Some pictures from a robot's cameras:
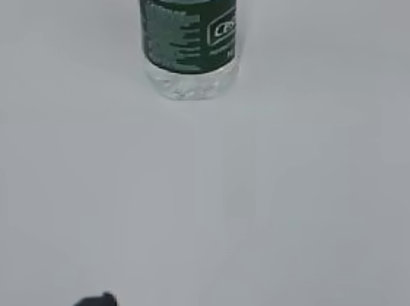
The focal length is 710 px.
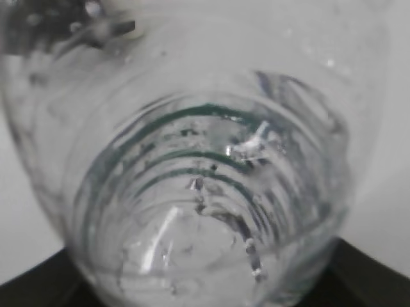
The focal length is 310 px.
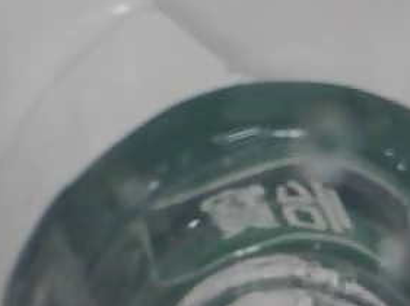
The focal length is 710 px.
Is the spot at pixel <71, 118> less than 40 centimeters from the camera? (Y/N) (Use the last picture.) N
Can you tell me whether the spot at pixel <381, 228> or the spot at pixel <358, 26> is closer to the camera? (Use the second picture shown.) spot at pixel <381, 228>
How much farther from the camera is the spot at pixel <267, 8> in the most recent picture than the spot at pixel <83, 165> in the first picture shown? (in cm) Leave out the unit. 8.9
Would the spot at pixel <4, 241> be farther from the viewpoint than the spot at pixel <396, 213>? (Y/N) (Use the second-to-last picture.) Y
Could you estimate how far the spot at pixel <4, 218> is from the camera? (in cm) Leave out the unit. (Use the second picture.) 28.3
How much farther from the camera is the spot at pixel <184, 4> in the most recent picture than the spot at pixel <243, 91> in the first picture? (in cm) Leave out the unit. 10.2
